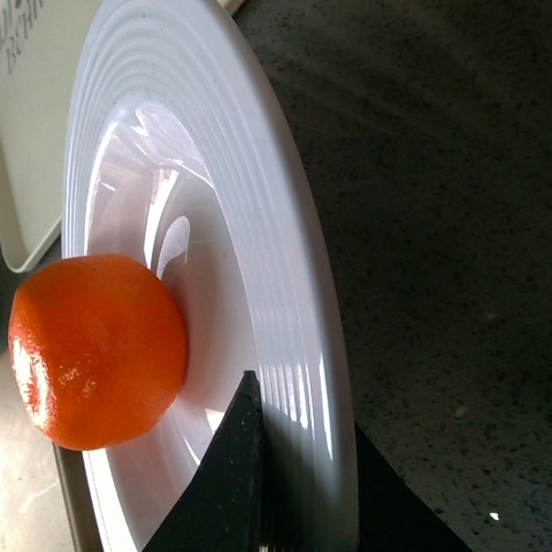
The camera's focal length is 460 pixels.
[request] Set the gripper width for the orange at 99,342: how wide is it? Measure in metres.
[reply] 0.059 m
